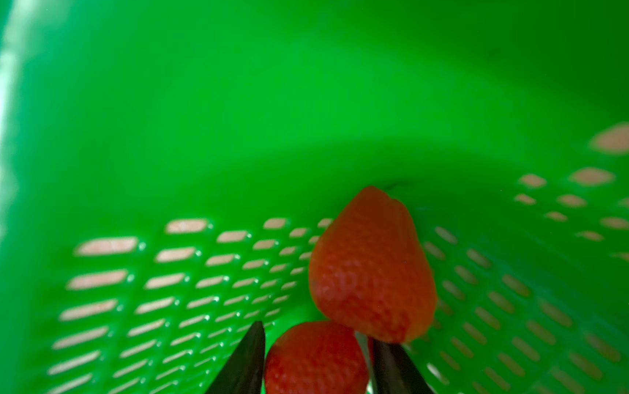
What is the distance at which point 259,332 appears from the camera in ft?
0.255

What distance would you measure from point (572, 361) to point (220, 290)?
0.116 meters

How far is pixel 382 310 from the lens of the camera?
0.069m

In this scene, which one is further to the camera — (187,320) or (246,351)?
(187,320)

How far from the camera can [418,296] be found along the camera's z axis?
70 mm

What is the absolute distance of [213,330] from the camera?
10.0 centimetres

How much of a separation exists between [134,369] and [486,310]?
130mm

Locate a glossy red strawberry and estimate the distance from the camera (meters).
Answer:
(315, 372), 0.073 meters

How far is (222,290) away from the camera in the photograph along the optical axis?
8.8cm

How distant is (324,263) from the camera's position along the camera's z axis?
0.245 ft

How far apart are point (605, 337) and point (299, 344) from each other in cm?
9.2

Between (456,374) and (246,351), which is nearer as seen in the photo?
(246,351)

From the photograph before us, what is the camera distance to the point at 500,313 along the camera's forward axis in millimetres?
86

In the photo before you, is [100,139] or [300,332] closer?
[100,139]

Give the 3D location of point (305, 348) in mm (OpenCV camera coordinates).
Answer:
(-3, 44, 77)

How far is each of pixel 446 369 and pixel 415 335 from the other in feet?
0.132

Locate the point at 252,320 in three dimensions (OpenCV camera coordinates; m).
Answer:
(-0.028, 0.051, 0.109)

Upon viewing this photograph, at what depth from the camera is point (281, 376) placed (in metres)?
0.074
